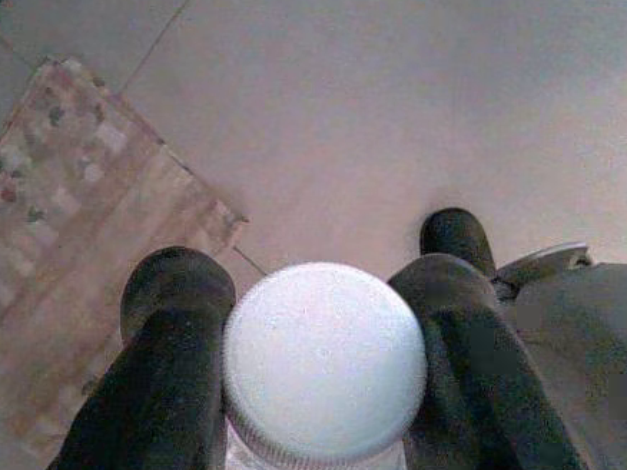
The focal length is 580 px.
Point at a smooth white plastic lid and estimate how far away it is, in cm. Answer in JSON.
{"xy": [324, 351], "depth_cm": 7.8}
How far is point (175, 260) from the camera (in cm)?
9.7
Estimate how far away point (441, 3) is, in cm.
59.0
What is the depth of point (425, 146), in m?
0.606
